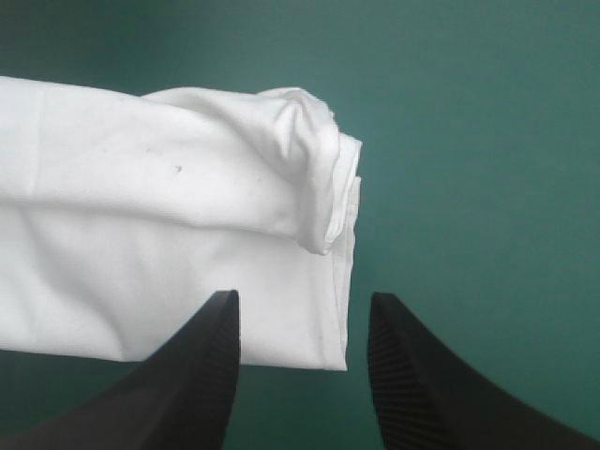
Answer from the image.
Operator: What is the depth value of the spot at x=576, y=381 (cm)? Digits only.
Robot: 25.9
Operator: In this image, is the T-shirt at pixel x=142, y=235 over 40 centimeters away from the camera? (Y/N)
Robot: N
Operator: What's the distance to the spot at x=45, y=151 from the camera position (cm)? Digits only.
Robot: 21.8
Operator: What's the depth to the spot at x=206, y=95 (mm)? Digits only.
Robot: 204
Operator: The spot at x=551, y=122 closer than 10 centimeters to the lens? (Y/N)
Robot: N
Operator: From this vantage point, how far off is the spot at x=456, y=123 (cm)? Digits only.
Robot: 26.3
